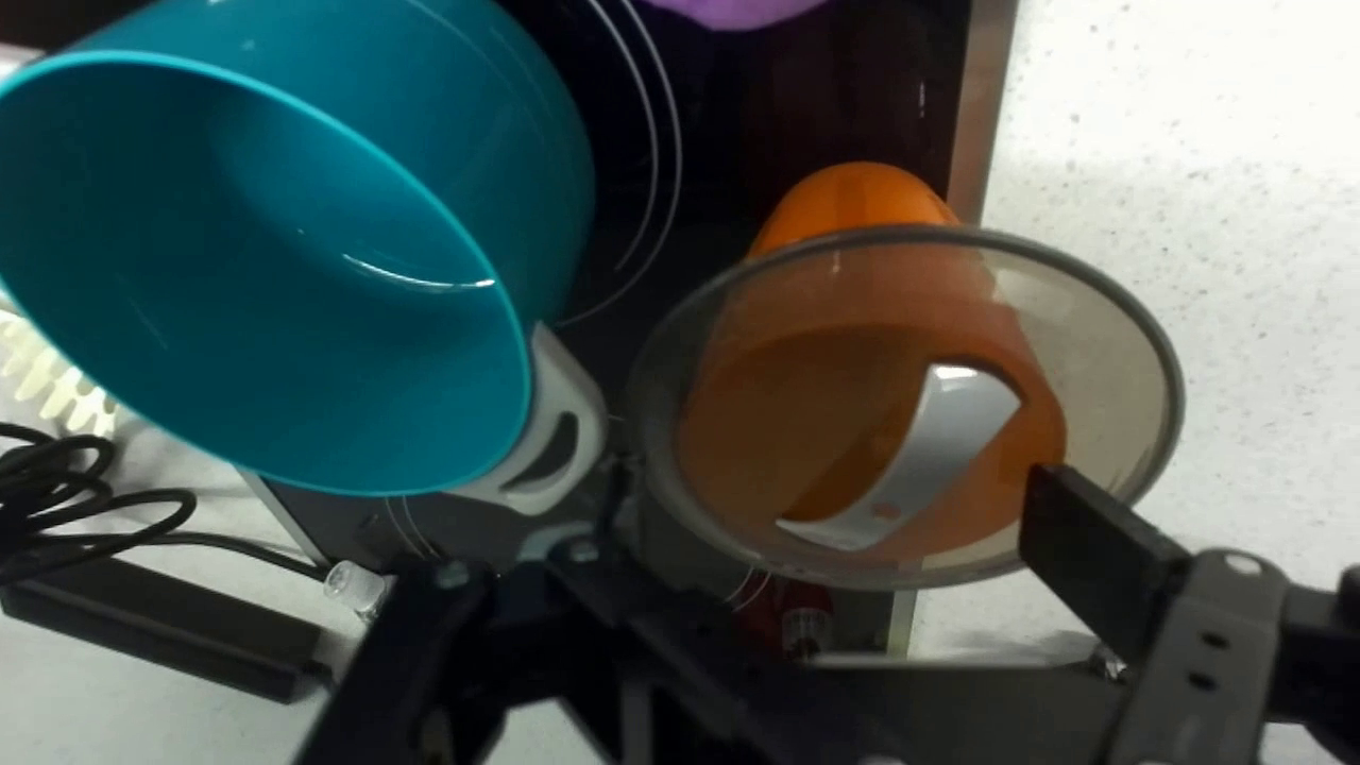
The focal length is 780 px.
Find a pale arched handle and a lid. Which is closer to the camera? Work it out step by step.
Pale arched handle: pixel (564, 386), depth: about 16.2 cm
Lid: pixel (899, 362), depth: about 13.6 cm
Depths: 13.6 < 16.2
Answer: lid
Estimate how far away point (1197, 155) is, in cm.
19.8
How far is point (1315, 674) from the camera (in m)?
0.112
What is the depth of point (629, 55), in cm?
19.3
